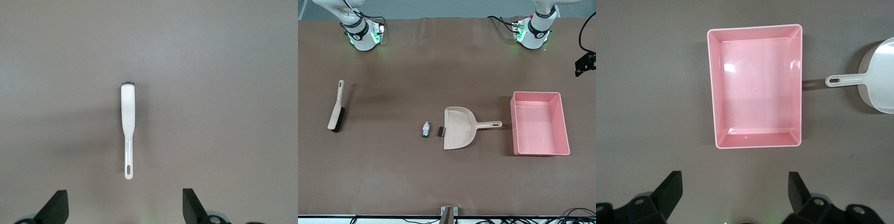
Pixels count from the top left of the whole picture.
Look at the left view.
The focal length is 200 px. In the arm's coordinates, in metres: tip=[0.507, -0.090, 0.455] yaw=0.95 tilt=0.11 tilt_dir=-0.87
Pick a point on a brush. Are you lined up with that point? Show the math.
Brush: at (128, 115)
Spot straight below the gripper: (137, 108)
Offset right in the picture: about -0.026 m
Offset up in the picture: about -0.016 m
Picture right, in the arm's axes = (cos(yaw), sin(yaw)) = (cos(0.95), sin(0.95)) = (0.582, 0.813)
Picture up, in the arm's axes = (-sin(yaw), cos(yaw)) = (-0.813, 0.582)
Move = offset right * picture right + offset up * picture up = -0.026 * (0.582, 0.813) + (-0.016) * (-0.813, 0.582) = (-0.002, -0.030) m
New position = tip + move = (0.507, -0.090) + (-0.002, -0.030) = (0.505, -0.120) m
Distance to move = sqrt((-0.002)^2 + (-0.030)^2) = 0.030 m
Lined up (within 0.02 m)? 0.030 >= 0.02, so no
